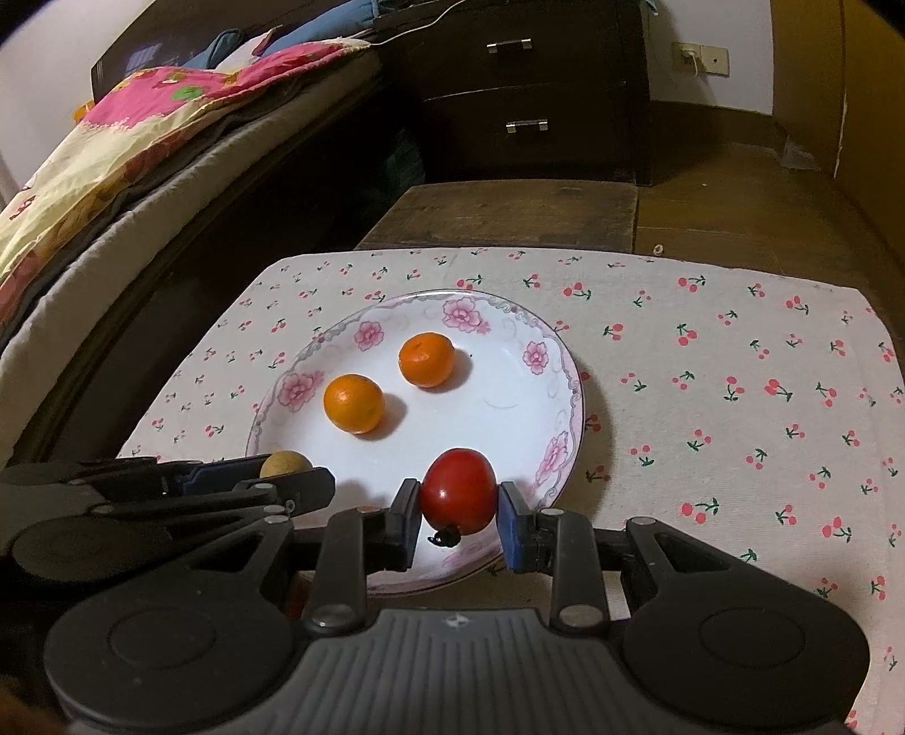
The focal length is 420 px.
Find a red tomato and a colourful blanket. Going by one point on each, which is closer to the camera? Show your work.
Red tomato: at (460, 483), depth: about 13.8 cm
Colourful blanket: at (155, 111), depth: about 48.0 cm
Depths: 13.8 < 48.0
Closer to the camera: red tomato
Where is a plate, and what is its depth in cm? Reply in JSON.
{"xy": [510, 401], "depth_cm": 23.2}
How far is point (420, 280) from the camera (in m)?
0.34
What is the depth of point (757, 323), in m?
0.22
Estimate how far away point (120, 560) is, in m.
0.07
